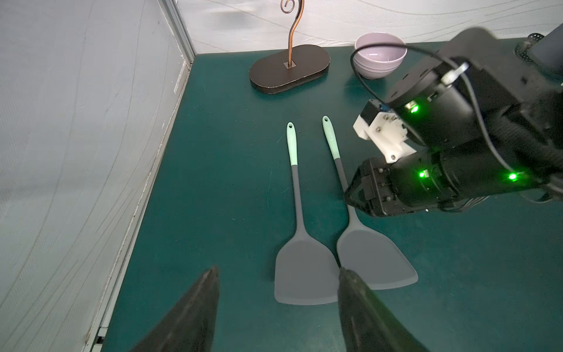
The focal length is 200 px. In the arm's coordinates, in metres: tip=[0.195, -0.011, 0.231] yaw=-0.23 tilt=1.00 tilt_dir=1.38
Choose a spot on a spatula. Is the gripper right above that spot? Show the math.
Spatula: at (305, 281)
Going straight down, the gripper lands at: (289, 289)
Offset right in the picture: about 0.025 m
Offset up in the picture: about 0.009 m
Picture right, in the arm's axes = (cos(yaw), sin(yaw)) = (cos(-0.23), sin(-0.23)) = (0.974, -0.228)
Picture up, in the arm's axes = (-sin(yaw), cos(yaw)) = (0.228, 0.974)
Move = offset right * picture right + offset up * picture up = 0.025 * (0.974, -0.228) + 0.009 * (0.228, 0.974) = (0.026, 0.003) m
New position = tip + move = (0.195, -0.011) + (0.026, 0.003) = (0.221, -0.008) m
Length of the move = sqrt(0.026^2 + 0.003^2) = 0.026 m
Lined up (within 0.02 m)? 0.026 >= 0.02, so no
